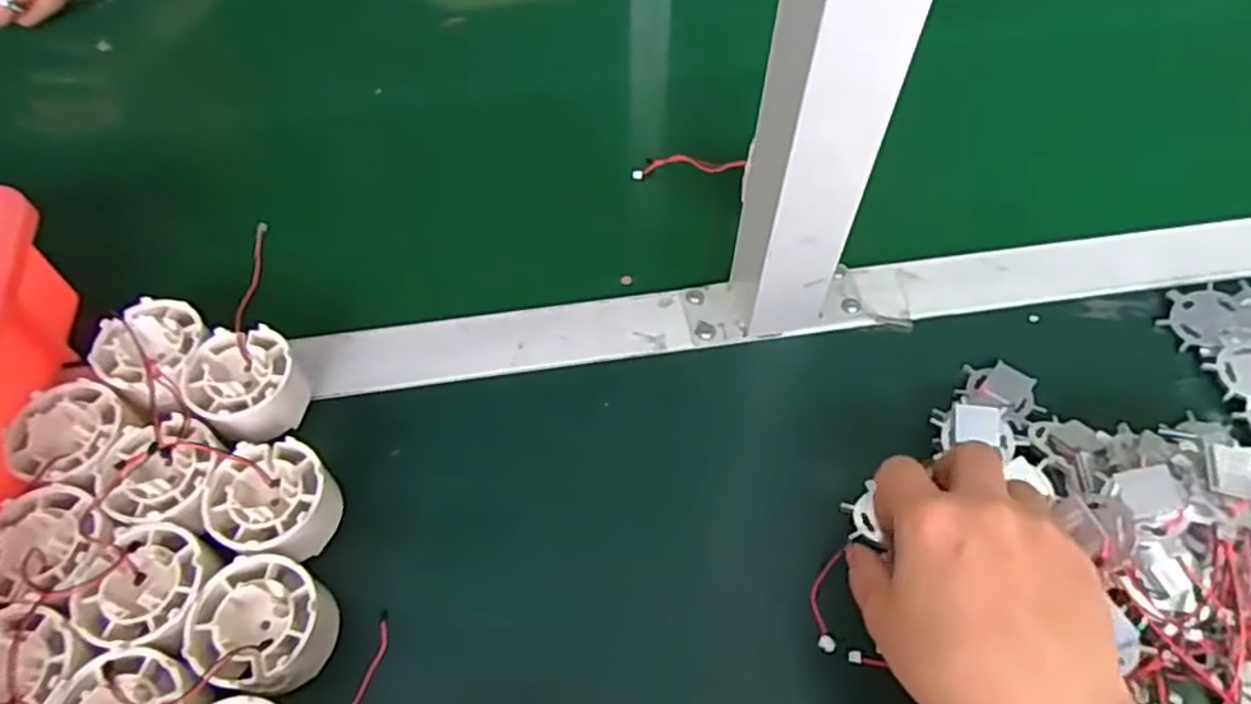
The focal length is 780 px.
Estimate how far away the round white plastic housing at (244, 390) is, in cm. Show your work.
Edges: (177, 384), (310, 384)
True size: about 6.8 cm
Size in pixels = 310 - 177 = 133 px
Depth = focal length * true size / size in pixels = 780 * 6.8 / 133 = 39.9 cm
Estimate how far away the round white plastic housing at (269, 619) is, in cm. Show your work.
Edges: (184, 624), (341, 624)
True size: about 6.6 cm
Size in pixels = 341 - 184 = 157 px
Depth = focal length * true size / size in pixels = 780 * 6.6 / 157 = 32.8 cm
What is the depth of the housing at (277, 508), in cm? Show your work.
Edges: (201, 499), (343, 499)
True size: about 6.6 cm
Size in pixels = 343 - 201 = 142 px
Depth = focal length * true size / size in pixels = 780 * 6.6 / 142 = 36.3 cm
